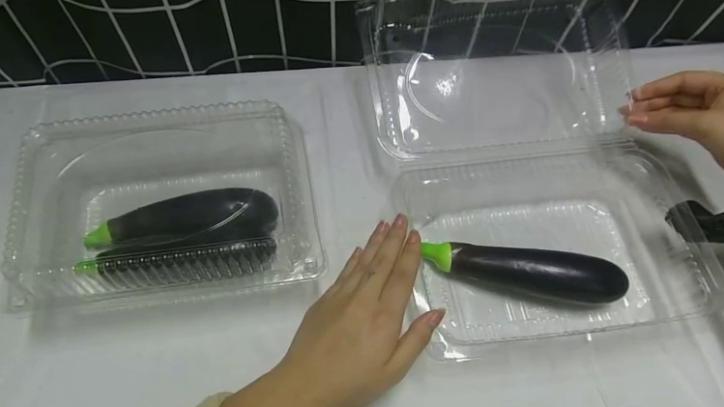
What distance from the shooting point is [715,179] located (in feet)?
1.607

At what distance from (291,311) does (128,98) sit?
31.1 centimetres

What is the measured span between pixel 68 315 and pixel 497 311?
1.149 feet

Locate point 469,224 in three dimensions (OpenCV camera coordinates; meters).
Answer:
(0.095, 0.022, 0.454)

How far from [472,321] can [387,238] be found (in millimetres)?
110

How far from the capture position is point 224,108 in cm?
39.9

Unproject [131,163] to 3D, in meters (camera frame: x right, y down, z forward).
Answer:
(-0.213, -0.040, 0.460)

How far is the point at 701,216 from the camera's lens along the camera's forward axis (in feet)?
1.300

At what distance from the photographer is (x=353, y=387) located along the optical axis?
306mm

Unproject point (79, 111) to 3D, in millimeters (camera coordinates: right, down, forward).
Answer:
(-284, -102, 504)

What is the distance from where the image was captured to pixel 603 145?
1.661 feet

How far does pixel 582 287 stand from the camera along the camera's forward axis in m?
0.403

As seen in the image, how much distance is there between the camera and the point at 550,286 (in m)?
0.405

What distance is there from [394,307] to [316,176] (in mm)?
196

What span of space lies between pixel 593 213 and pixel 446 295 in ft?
0.537

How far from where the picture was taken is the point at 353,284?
0.344m

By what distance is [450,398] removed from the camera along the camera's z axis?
0.372 meters
